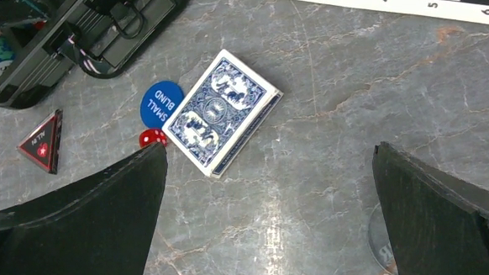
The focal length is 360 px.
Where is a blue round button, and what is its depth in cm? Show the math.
Pixel: (162, 98)
Edge pixels: (144, 122), (174, 83)
Size in pixels = √((174 - 144)² + (122 - 83)²) = 49 px
Actual size ≈ 4.7 cm
Distance = focal length · actual size / size in pixels = 360 · 4.7 / 49 = 34.5 cm
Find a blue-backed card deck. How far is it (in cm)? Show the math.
Pixel: (231, 98)
Edge pixels: (187, 156), (253, 71)
Size in pixels = √((253 - 187)² + (156 - 71)²) = 108 px
Actual size ≈ 8.9 cm
Distance = focal length · actual size / size in pixels = 360 · 8.9 / 108 = 29.7 cm
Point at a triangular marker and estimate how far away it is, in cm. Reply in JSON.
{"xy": [38, 146], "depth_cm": 38.3}
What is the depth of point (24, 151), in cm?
39.0
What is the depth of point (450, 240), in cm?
8.4
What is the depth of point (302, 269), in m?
0.264
